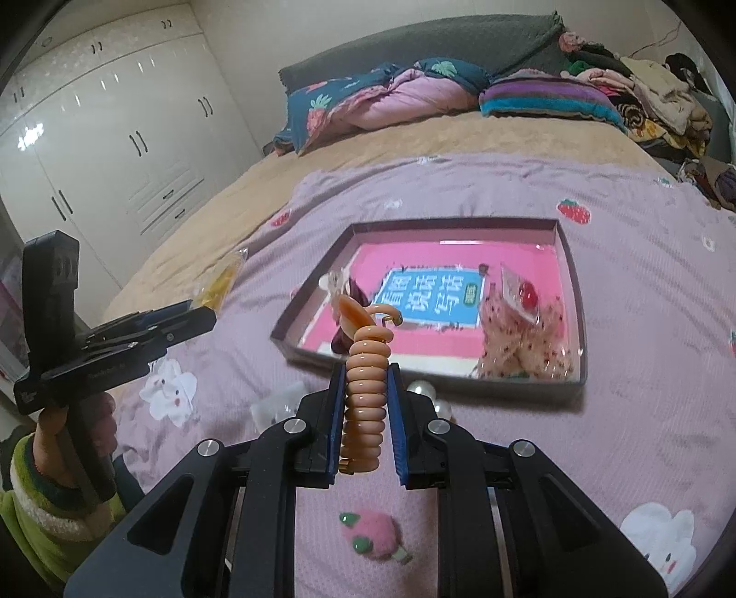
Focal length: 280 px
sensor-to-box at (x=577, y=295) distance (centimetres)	20.8
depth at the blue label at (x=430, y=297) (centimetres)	30.8
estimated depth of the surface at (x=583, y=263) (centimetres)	26.2
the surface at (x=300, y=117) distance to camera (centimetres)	113.7
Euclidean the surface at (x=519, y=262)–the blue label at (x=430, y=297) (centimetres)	12.1
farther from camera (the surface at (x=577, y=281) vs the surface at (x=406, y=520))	surface at (x=577, y=281)
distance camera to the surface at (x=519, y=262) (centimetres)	30.3
